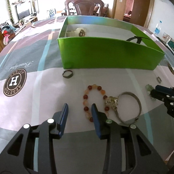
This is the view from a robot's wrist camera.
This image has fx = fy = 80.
distance camera the spot at pixel (70, 48) 12.3cm
Distance from the spot at pixel (96, 80) to the spot at pixel (102, 107)? 5.3cm
Let me know the depth of the spot at pixel (96, 80). 16.0cm
What depth would a depth sensor at the camera report for the spot at pixel (28, 31)? 30.6cm
Please tell me the depth of the spot at pixel (102, 107) as seen from the camera. 13.3cm
Depth to the spot at pixel (106, 25), please. 25.0cm
how far apart the spot at pixel (131, 39) and the spot at pixel (106, 25) 13.6cm
How far off is the spot at pixel (142, 66) from whoever took this picture? 18.2cm
